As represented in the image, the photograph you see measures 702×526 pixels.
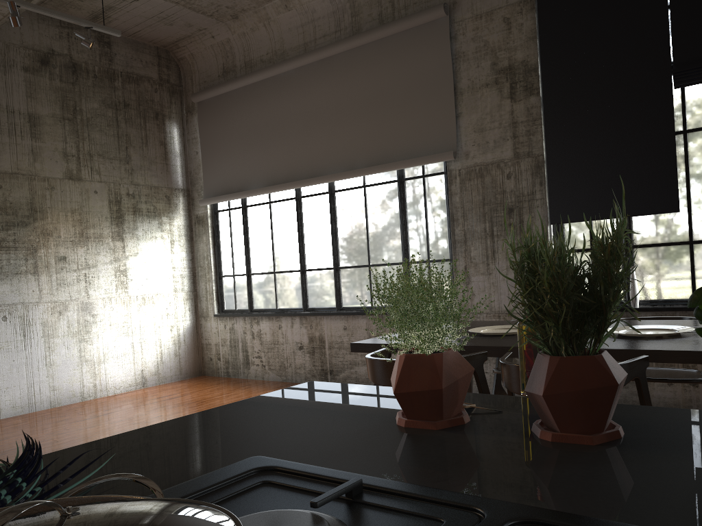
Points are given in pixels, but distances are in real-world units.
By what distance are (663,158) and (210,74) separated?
21.9 feet

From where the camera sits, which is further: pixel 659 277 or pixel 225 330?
pixel 225 330

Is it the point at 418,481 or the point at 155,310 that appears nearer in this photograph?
the point at 418,481

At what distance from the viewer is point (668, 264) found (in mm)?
5816

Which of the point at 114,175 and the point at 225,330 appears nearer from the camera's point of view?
the point at 114,175

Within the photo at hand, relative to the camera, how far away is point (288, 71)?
842 cm

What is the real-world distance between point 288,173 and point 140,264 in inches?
105

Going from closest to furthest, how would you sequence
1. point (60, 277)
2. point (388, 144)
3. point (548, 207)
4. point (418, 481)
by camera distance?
point (418, 481), point (548, 207), point (388, 144), point (60, 277)

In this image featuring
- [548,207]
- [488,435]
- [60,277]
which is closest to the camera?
[488,435]

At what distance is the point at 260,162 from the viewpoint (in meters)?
8.86

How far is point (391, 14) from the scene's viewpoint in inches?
292

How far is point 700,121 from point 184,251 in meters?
7.28

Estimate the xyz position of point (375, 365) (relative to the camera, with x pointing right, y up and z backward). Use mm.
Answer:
(148, -504, -3695)

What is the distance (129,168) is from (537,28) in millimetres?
5955

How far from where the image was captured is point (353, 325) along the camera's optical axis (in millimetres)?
8019

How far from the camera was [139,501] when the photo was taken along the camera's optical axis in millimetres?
442

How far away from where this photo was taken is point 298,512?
0.63 metres

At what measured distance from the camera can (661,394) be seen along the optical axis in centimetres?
582

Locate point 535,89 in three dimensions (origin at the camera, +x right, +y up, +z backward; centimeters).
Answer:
(194, 204, -640)

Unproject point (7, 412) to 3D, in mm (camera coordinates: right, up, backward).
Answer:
(-4259, -1613, -7527)

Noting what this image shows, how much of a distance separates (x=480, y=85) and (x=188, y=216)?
5222 millimetres

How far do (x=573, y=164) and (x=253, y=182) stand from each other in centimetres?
460

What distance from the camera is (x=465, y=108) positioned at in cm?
689
